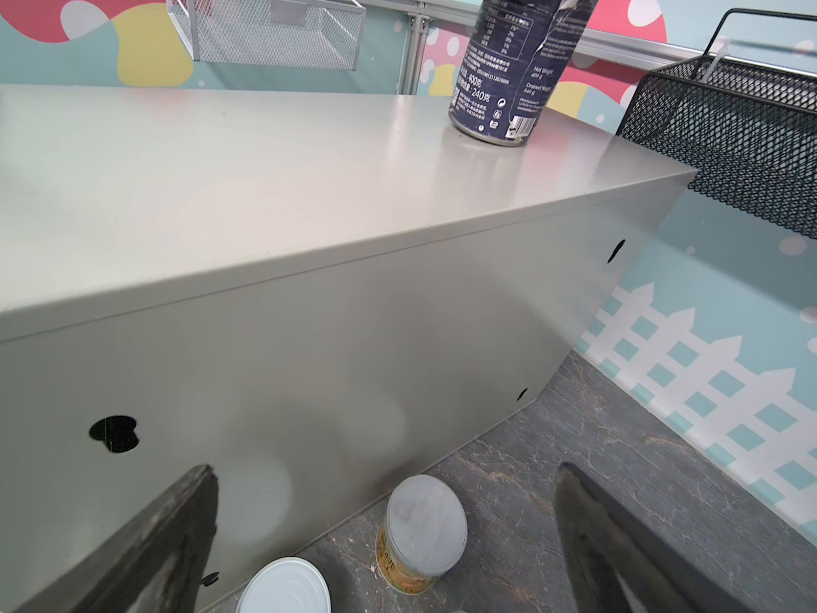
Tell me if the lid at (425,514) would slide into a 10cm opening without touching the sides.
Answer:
Yes
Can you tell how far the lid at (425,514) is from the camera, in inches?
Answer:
~12.7in
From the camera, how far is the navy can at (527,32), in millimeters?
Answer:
~230mm
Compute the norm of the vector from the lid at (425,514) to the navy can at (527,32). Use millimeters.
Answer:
~374mm
